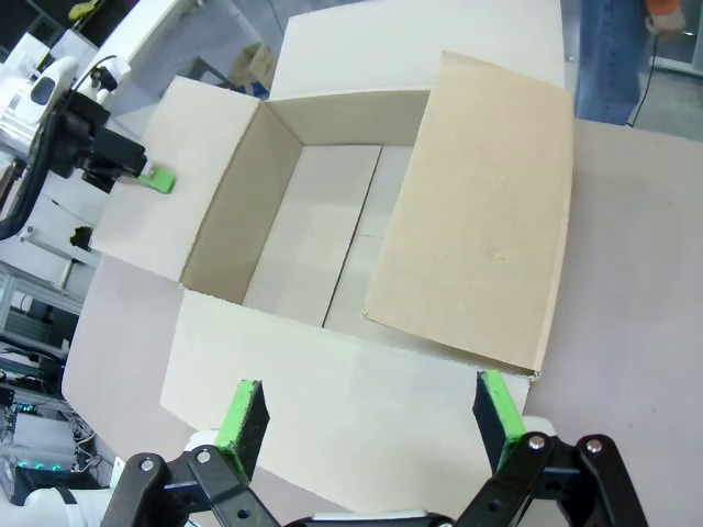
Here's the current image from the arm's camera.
The surface at (428, 66) is how far from the camera?

13.9 in

In three-dimensional space, how far apart are the surface at (122, 205) and the surface at (253, 14)?

117.5 in

Do you think the surface at (122, 205) or the surface at (389, 155) is closer to the camera?

The surface at (122, 205)

